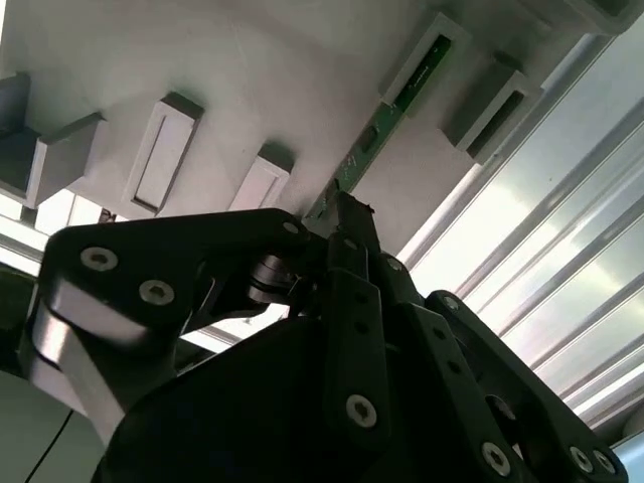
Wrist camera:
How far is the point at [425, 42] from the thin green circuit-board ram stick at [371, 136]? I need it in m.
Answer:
0.044
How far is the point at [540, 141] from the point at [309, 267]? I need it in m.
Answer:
0.139
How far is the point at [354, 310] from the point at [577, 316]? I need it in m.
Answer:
0.215
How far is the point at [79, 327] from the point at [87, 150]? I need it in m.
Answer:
0.146
